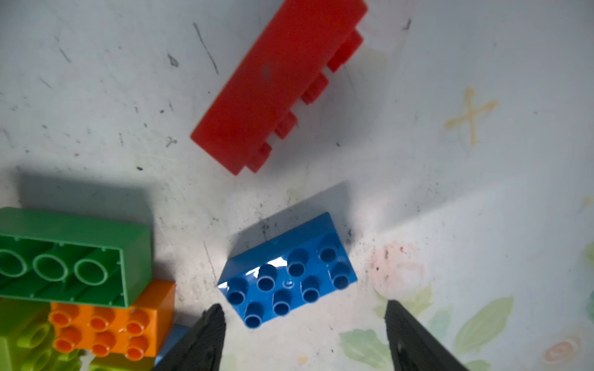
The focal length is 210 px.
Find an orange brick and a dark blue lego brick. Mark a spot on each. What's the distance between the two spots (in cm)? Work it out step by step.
Orange brick: pixel (128, 331), depth ~ 10.2 cm
Dark blue lego brick: pixel (277, 277), depth ~ 10.5 cm
Gap across the image ~ 7.6 cm
Depth gap = 10.5 - 10.2 = 0.3 cm
Total distance = sqrt(gap across the image**2 + depth gap**2) = sqrt(7.6**2 + 0.3**2) = 7.6 cm
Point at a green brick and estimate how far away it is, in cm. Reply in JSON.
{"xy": [71, 259], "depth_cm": 9.3}
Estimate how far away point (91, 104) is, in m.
0.10
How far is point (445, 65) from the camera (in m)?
0.10
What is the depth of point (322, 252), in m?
0.10
